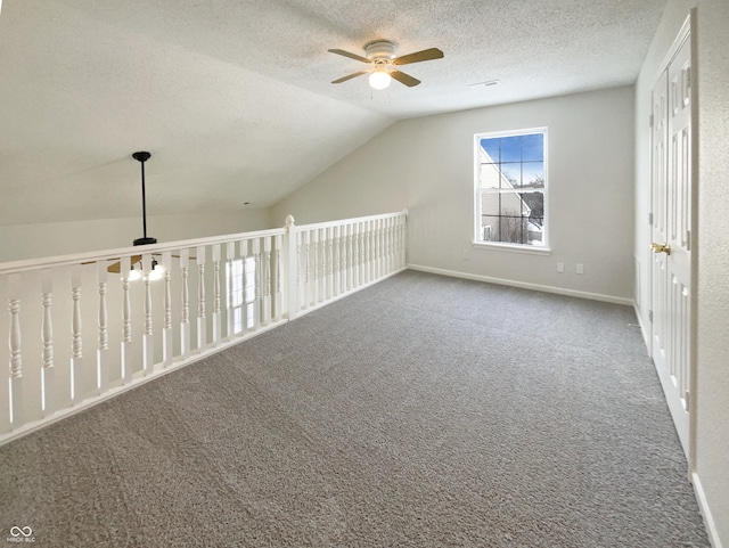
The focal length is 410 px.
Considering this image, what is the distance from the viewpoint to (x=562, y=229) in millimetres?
5129

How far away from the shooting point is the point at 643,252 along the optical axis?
3809mm

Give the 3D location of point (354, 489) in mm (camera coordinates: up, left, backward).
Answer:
(-948, 43, -1815)

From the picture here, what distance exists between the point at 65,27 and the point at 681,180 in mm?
3931

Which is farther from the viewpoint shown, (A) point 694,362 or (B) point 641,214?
(B) point 641,214

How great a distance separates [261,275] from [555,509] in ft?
10.7

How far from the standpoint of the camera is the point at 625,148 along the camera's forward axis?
4559 mm

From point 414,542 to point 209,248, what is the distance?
736 cm

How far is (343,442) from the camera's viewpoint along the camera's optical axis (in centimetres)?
216

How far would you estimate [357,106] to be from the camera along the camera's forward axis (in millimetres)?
5516

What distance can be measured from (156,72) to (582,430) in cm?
412

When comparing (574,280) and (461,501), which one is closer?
(461,501)

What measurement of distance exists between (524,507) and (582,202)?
165 inches

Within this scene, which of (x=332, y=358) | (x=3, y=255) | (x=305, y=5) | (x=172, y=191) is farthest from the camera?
(x=172, y=191)

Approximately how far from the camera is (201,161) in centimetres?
522

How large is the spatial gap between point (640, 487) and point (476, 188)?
14.9ft

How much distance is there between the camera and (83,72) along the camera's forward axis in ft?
10.5

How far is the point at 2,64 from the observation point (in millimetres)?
2889

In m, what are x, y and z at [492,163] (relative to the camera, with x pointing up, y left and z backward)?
(1.54, -1.79, -5.75)

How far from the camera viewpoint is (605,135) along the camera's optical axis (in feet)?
15.3

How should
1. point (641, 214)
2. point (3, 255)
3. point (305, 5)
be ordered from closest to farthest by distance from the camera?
point (305, 5), point (641, 214), point (3, 255)

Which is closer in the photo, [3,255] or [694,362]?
[694,362]

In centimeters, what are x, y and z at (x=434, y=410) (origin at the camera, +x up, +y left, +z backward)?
(-82, -42, -246)
